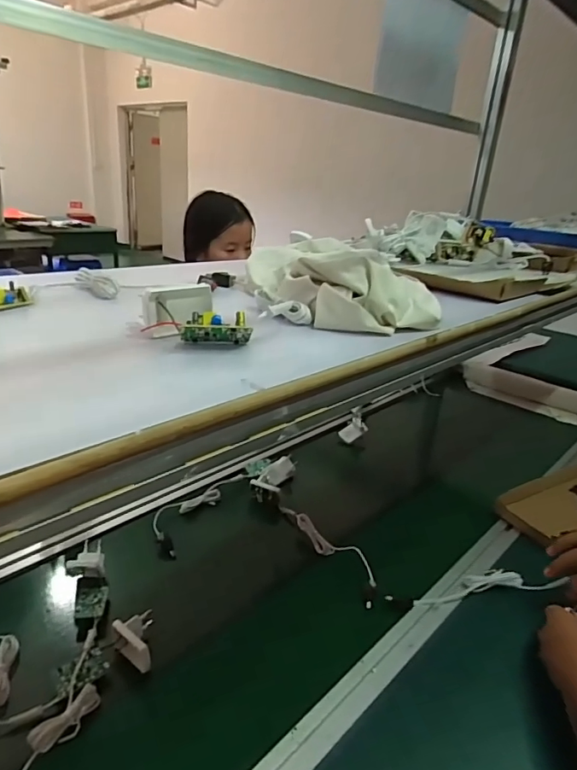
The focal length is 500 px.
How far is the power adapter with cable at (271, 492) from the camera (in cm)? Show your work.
Edge pixels: (259, 461), (371, 608)
Physical span ≈ 29.4 cm
Span in pixels = √((371 − 259)² + (608 − 461)²) = 185 px
Depth = focal length × physical span / span in pixels = 500 × 29.4 / 185 = 79.5 cm
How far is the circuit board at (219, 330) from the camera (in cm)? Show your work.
Edge pixels: (179, 329), (252, 329)
Physical span ≈ 5.7 cm
Span in pixels = 252 − 179 = 73 px
Depth = focal length × physical span / span in pixels = 500 × 5.7 / 73 = 39.0 cm
